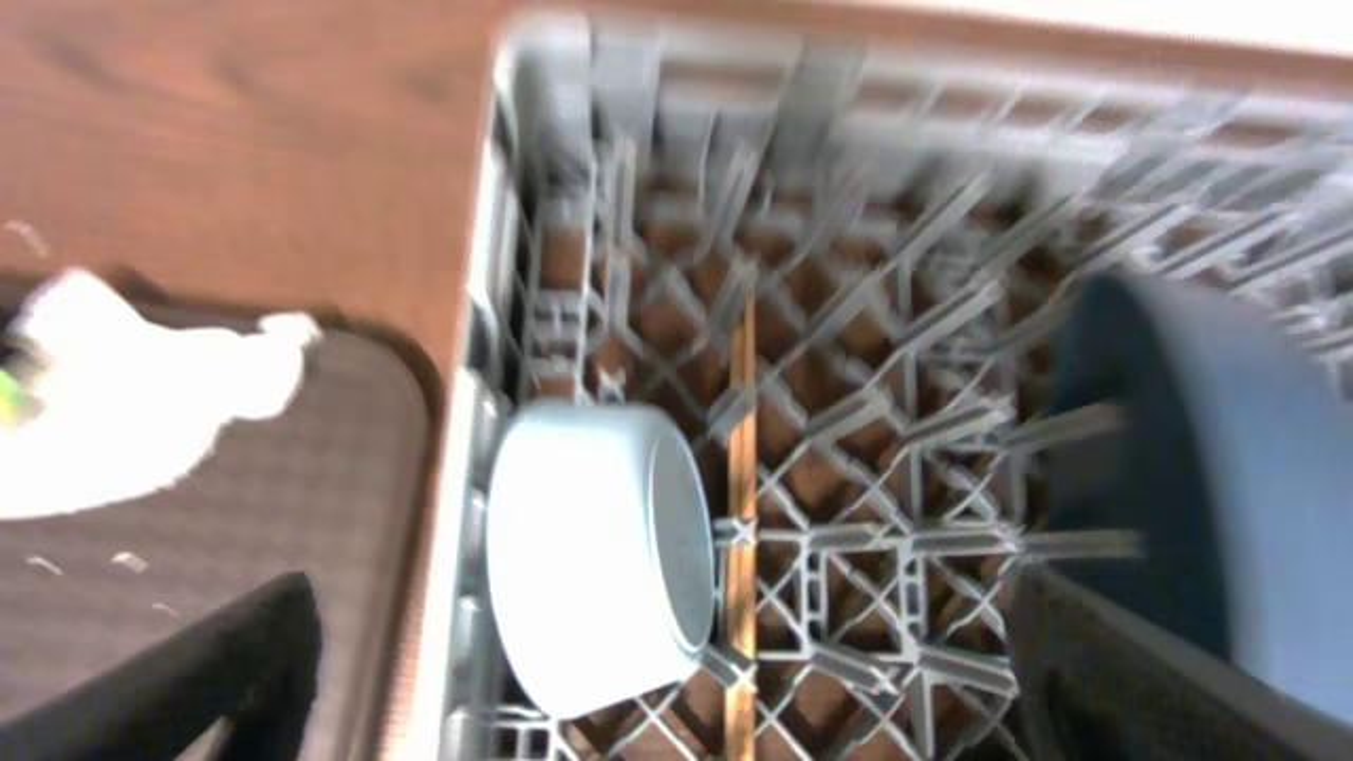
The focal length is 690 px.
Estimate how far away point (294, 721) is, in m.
0.087
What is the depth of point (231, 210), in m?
0.370
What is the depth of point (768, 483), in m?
0.336
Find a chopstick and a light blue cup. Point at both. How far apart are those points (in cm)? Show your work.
Chopstick: pixel (738, 508), depth ~ 32.0 cm
Light blue cup: pixel (592, 561), depth ~ 22.0 cm
Difference across the image ~ 5.7 cm
Depth difference = 32.0 - 22.0 = 10.0 cm
Straight-line distance = sqrt(difference across the image**2 + depth difference**2) = sqrt(5.7**2 + 10.0**2) = 11.5 cm
